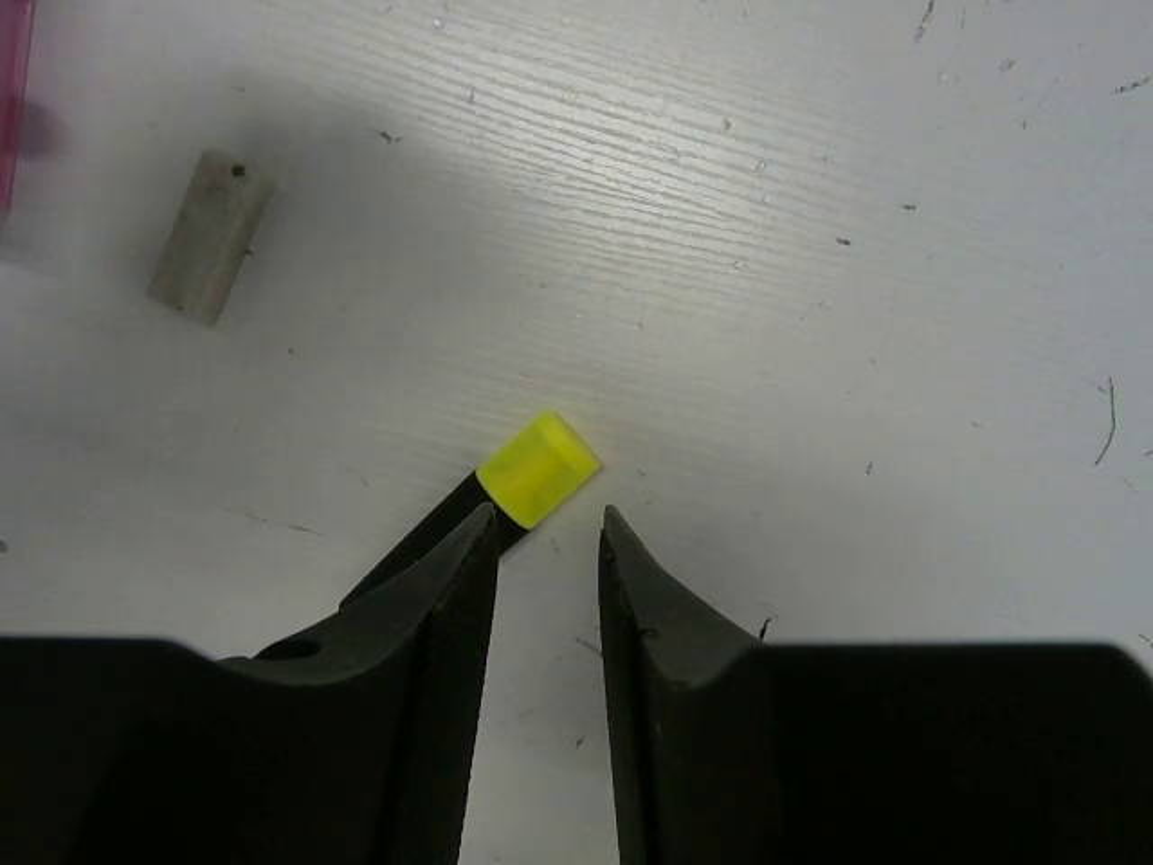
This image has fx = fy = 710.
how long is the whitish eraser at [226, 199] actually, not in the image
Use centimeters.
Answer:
5.4 centimeters.
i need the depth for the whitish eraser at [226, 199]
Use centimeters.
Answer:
22.5 centimeters.
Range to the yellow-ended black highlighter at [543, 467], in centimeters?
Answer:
23.0 centimeters.
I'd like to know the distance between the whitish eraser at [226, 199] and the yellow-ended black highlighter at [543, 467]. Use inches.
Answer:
5.3 inches.
